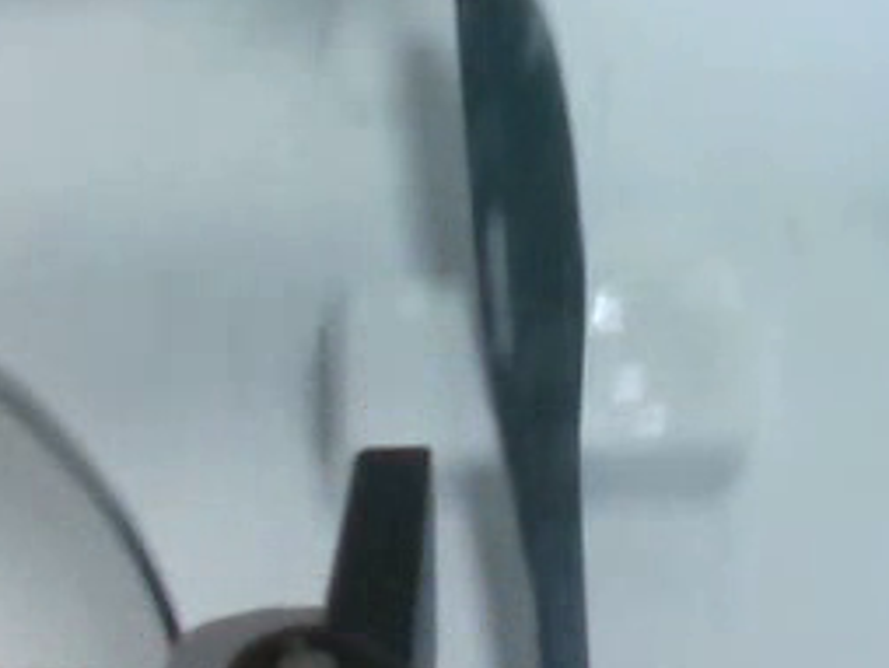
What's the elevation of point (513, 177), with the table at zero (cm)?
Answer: 2.5 centimetres
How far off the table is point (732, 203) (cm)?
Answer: 0.0 centimetres
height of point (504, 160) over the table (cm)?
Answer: 2.5 centimetres
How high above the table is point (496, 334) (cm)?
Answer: 1.9 centimetres
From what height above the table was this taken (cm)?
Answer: 35.4 centimetres
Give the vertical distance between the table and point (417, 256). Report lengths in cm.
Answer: 0.0 centimetres
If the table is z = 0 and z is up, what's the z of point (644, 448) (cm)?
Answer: 1.5 centimetres
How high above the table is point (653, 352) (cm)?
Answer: 1.6 centimetres
